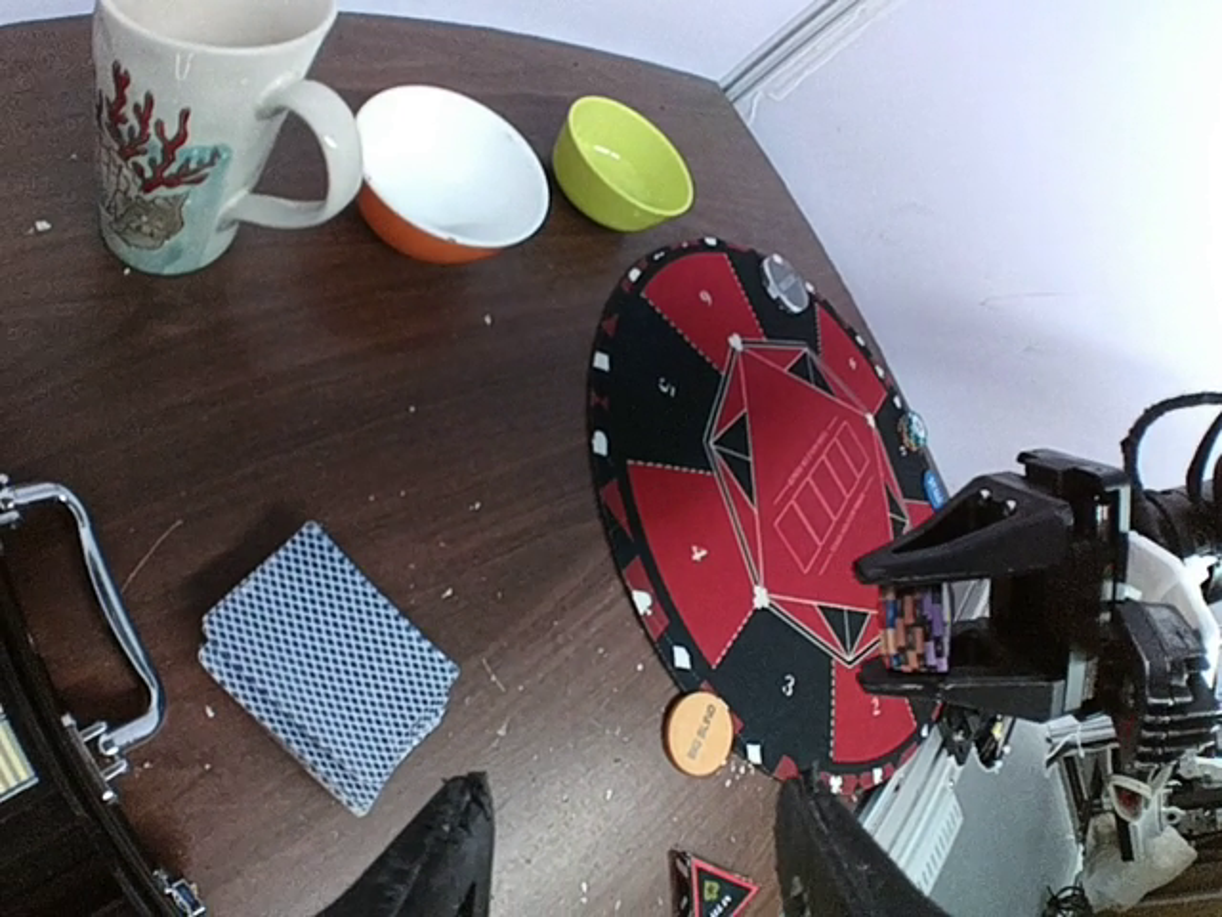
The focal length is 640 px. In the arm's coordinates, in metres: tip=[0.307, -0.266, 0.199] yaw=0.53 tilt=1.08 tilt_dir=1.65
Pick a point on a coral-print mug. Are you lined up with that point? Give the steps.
Coral-print mug: at (201, 81)
Spot straight below the gripper: (367, 778)
Gap right in the image ≈ -0.132 m
Gap up in the image ≈ 0.184 m
Image right, in the arm's axes = (cos(yaw), sin(yaw)) = (cos(0.53), sin(0.53)) = (0.863, 0.506)
Image up, in the arm's axes = (-sin(yaw), cos(yaw)) = (-0.506, 0.863)
Move = gap right · image right + gap up · image up = -0.132 · (0.863, 0.506) + 0.184 · (-0.506, 0.863) = (-0.207, 0.092) m
Target = tip + move = (0.307, -0.266) + (-0.207, 0.092) = (0.100, -0.174) m
Distance to move = √((-0.207)² + 0.092²) = 0.227 m
Lined up (within 0.02 m)? 0.227 ≥ 0.02, so no
